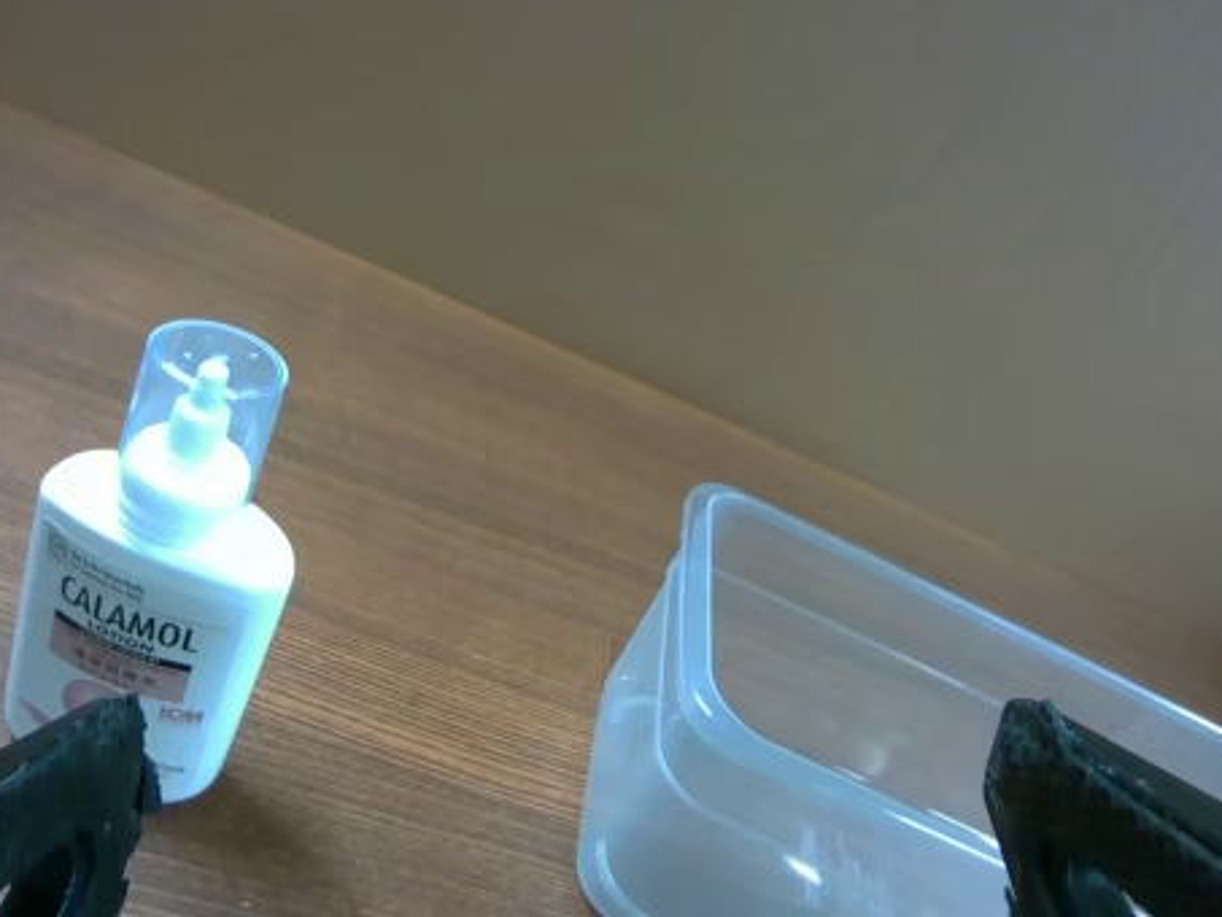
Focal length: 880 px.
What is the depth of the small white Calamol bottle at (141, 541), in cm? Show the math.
Real span ≈ 5.8 cm
Endpoints: (40, 503), (285, 595)
Apparent span = sqrt((285 - 40)^2 + (595 - 503)^2) = 262 px
Depth = focal length * real span / apparent span = 880 * 5.8 / 262 = 19.5 cm
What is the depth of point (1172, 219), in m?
0.566
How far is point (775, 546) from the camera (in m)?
0.335
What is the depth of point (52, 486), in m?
0.200
